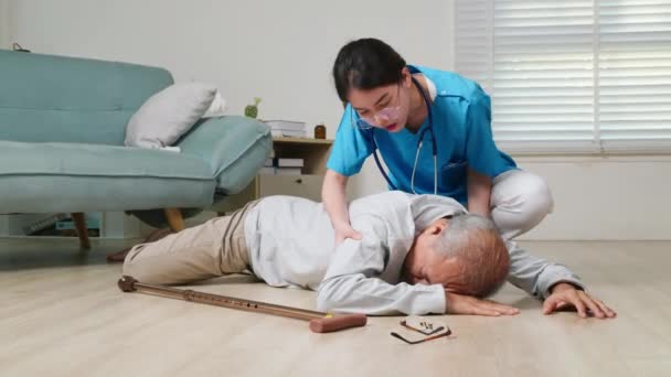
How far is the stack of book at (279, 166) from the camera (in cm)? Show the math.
Edges: (263, 166), (303, 167)
True size ≈ 18.9 cm
Size in pixels = √((303 − 263)² + (167 − 166)²) = 40 px
Focal length ≈ 720 px
Distance = focal length × true size / size in pixels = 720 × 18.9 / 40 = 340.2 cm
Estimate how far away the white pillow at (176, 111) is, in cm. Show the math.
Edges: (134, 146), (201, 83)
True size ≈ 35.5 cm
Size in pixels = √((201 − 134)² + (146 − 83)²) = 92 px
Distance = focal length × true size / size in pixels = 720 × 35.5 / 92 = 277.8 cm
